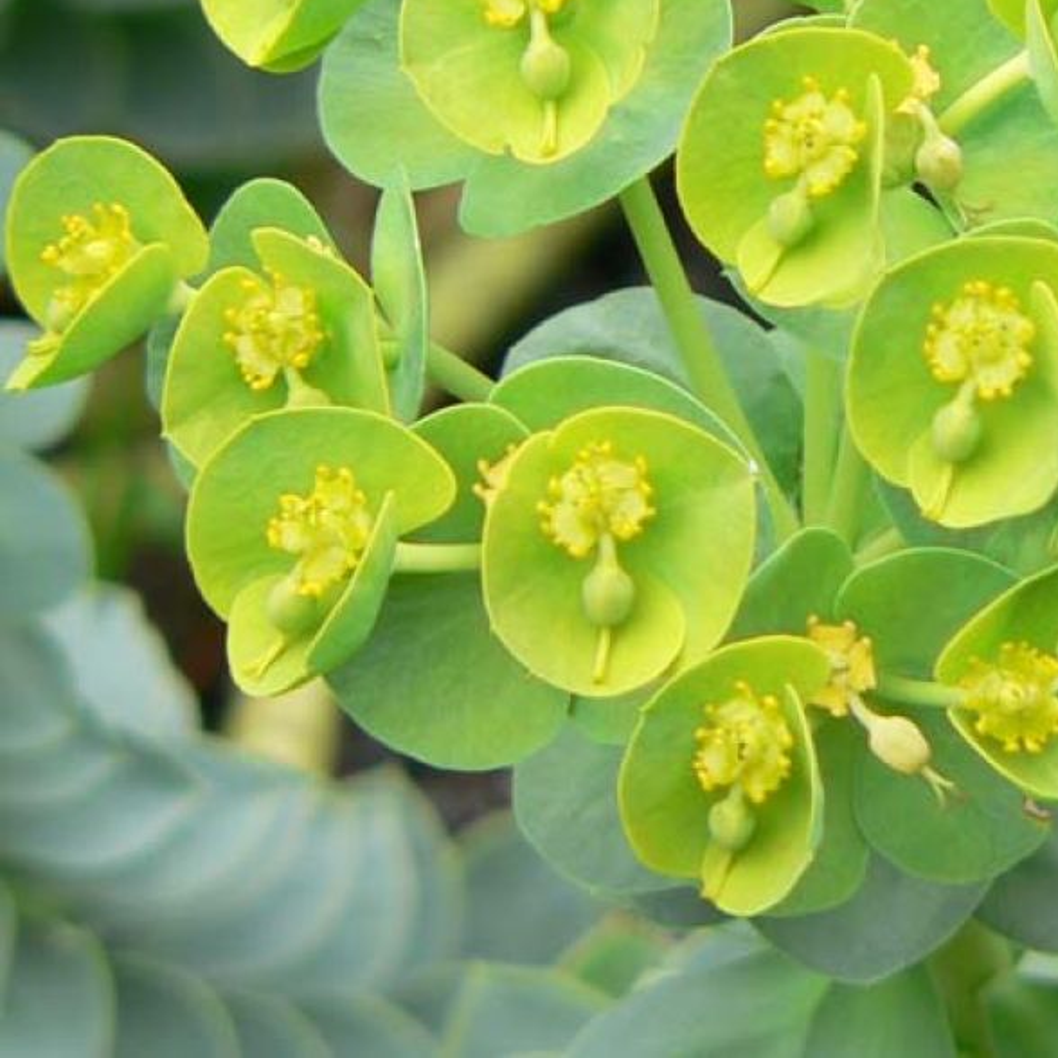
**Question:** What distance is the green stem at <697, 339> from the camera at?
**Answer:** 22.2 cm

